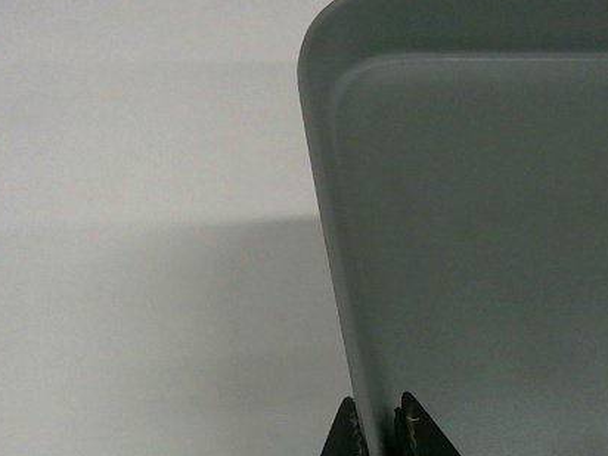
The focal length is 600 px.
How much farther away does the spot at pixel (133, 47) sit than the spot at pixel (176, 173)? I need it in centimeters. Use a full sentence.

The extra depth of the spot at pixel (133, 47) over the spot at pixel (176, 173) is 4.7 centimeters.

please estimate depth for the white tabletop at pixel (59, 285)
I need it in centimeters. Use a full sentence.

From where the picture was taken, the white tabletop at pixel (59, 285) is about 20.9 centimeters away.

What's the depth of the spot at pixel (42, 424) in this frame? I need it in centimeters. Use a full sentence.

Along the camera's viewing axis, the spot at pixel (42, 424) is 17.8 centimeters out.

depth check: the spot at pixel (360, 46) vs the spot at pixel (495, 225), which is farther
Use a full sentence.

Of the spot at pixel (360, 46) and the spot at pixel (495, 225), the camera is farther from the spot at pixel (360, 46).

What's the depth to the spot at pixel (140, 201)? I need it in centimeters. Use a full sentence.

The spot at pixel (140, 201) has a depth from the camera of 23.5 centimeters.

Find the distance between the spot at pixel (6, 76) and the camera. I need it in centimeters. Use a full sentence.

The z-distance from the camera to the spot at pixel (6, 76) is 27.8 centimeters.

